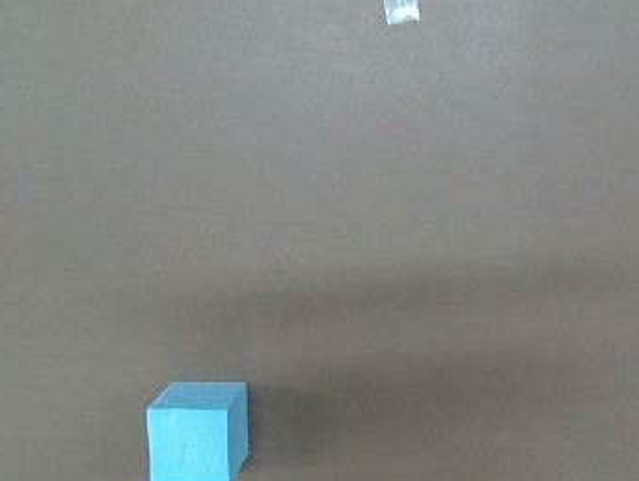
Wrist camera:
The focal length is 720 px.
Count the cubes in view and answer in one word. One
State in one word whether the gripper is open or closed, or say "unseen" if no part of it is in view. Unseen
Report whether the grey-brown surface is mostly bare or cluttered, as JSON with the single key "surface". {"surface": "mostly bare"}
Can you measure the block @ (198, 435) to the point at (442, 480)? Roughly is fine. They're about 8 inches apart.
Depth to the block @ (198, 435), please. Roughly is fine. Roughly 21 inches from the viewpoint.
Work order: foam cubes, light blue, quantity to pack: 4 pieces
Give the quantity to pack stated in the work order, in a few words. 4 pieces
